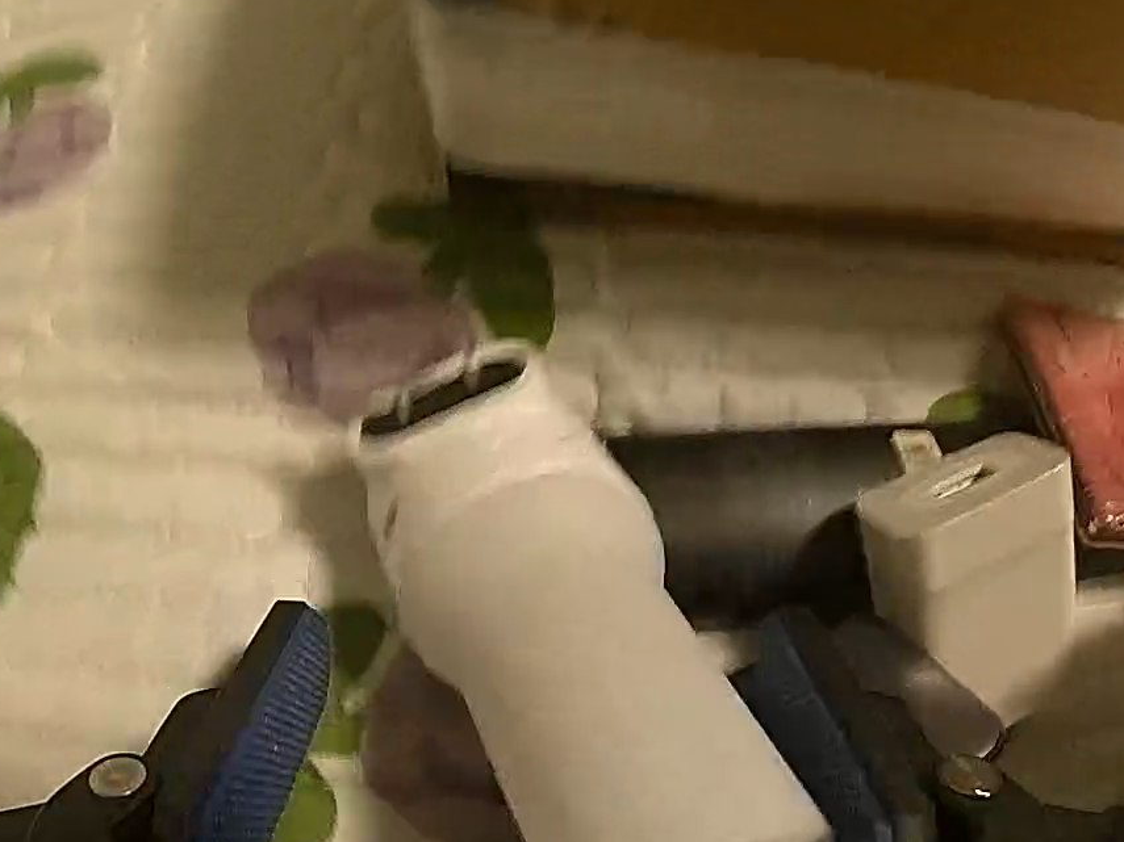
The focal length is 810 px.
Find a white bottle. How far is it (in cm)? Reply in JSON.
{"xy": [668, 824], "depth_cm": 8.0}
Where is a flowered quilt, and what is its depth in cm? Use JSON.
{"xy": [40, 237], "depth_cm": 17.0}
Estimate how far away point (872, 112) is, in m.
0.128
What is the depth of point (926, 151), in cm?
13.7
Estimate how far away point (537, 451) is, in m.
0.122
